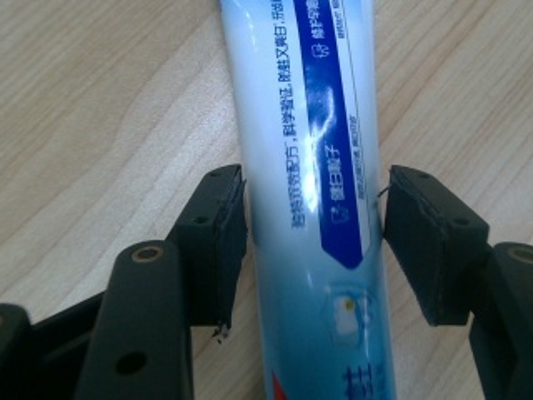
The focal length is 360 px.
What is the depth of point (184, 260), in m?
0.076
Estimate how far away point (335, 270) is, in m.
0.092
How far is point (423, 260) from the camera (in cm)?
8.3
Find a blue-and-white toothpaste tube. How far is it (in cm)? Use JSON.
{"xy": [302, 40], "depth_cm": 9.5}
